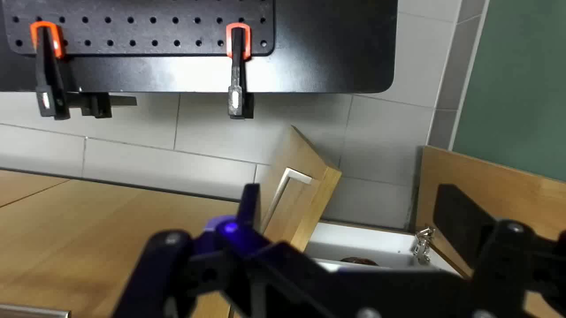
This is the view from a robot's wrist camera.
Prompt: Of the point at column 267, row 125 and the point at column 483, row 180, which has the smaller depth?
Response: the point at column 483, row 180

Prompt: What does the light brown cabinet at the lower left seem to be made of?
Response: Wood

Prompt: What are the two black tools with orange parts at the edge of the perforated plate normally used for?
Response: Clamping things in place

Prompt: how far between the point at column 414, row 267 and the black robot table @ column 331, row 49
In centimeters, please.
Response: 90.0 centimetres

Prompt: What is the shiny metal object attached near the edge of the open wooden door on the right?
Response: It is a cabinet door hinge.

